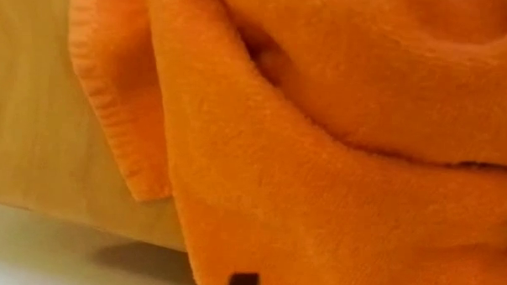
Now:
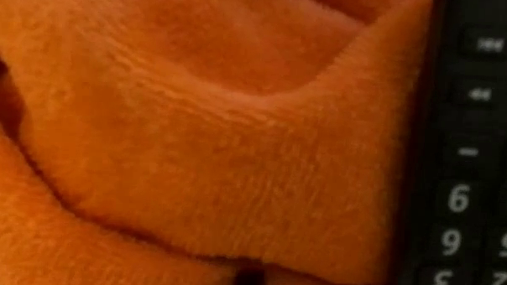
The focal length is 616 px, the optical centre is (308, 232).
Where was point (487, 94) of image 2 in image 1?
out of view
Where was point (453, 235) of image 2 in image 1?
out of view
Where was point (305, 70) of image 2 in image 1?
[499, 20]
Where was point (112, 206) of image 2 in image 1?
[375, 136]
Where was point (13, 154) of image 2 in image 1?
[298, 112]
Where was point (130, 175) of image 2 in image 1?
[391, 113]
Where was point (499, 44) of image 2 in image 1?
out of view
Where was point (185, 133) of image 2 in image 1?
[435, 79]
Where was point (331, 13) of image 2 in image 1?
out of view
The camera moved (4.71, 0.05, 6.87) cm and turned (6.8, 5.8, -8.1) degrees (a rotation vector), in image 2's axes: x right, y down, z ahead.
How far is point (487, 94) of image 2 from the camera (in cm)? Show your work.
Match in image 1: out of view, so can't triangulate
Estimated depth ≈ 12.5 cm
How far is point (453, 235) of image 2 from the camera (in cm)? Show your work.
Match in image 1: out of view, so can't triangulate
Estimated depth ≈ 13.7 cm
